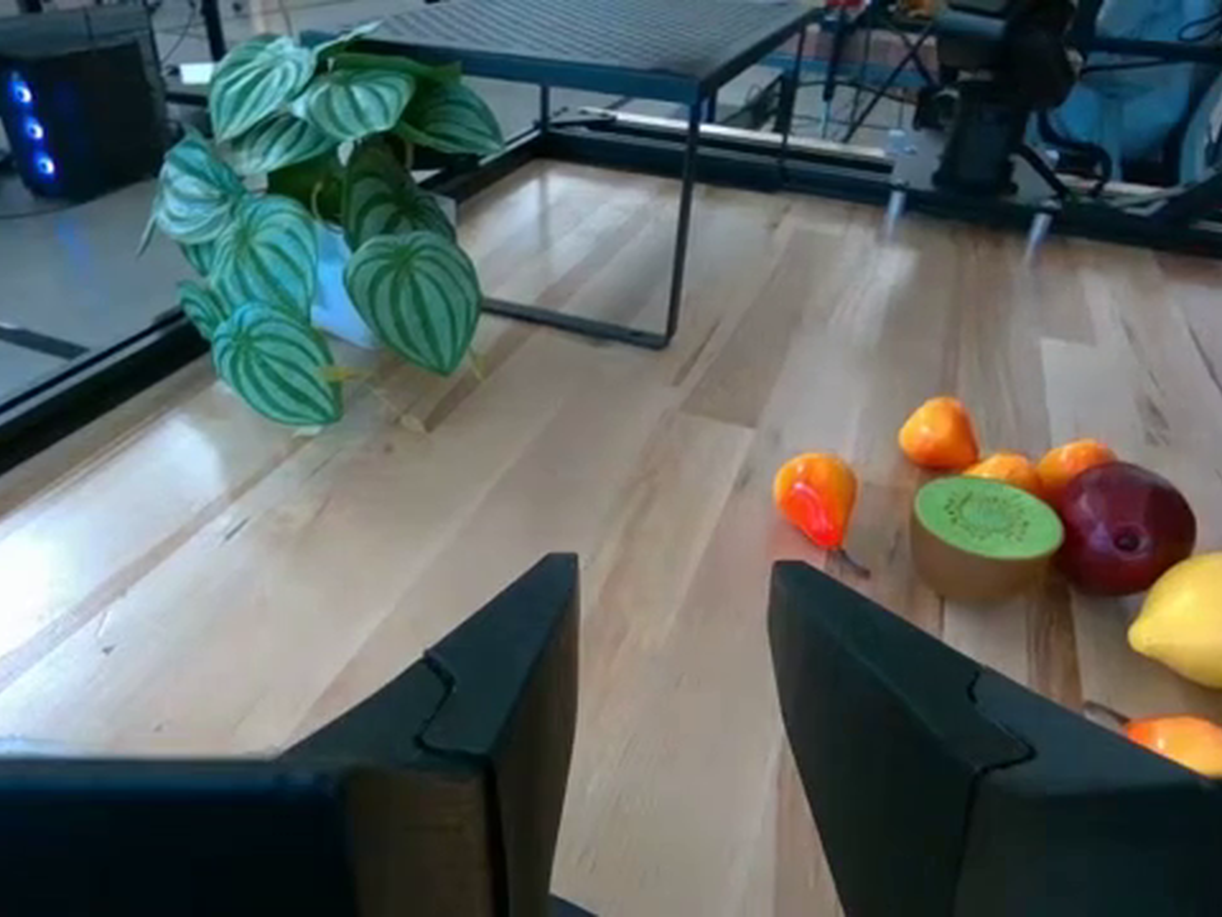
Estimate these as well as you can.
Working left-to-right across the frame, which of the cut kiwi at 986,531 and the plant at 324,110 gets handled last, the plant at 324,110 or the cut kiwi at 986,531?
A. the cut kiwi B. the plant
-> A
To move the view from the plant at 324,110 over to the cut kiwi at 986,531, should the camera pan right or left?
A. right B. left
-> A
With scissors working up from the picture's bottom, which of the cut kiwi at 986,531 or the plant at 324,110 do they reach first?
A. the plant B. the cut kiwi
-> B
